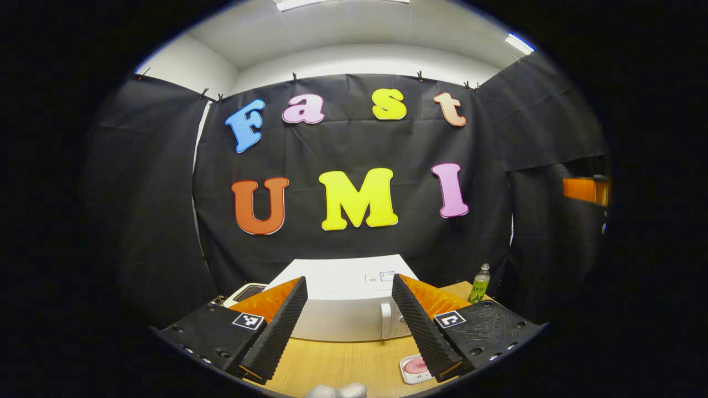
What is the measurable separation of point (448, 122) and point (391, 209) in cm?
64.7

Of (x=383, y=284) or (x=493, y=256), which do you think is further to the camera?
(x=493, y=256)

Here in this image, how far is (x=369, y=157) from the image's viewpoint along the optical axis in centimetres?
78.0

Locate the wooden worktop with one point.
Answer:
(343,365)

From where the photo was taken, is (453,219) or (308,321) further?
(453,219)

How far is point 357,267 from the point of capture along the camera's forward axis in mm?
503

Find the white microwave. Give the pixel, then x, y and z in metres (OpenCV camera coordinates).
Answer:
[343,300], at (-0.019, 0.245, 0.326)

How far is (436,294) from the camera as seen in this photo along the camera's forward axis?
0.313 feet

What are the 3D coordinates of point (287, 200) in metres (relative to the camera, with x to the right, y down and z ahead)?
(-0.284, -0.002, 0.746)

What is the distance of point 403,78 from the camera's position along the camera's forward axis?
0.816 metres

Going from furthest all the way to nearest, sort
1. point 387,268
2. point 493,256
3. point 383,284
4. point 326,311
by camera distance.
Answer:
point 493,256 > point 387,268 > point 383,284 > point 326,311

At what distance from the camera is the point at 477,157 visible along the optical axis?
29.38 inches

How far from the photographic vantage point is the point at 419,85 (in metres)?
0.823

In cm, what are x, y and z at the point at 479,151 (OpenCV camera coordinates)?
(69.7, -31.1, 74.6)

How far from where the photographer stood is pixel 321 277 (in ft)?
1.432

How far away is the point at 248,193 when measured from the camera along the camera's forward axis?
728mm

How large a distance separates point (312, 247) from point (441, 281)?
65.4cm

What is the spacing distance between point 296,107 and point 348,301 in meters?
0.963

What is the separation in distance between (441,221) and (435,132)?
506mm
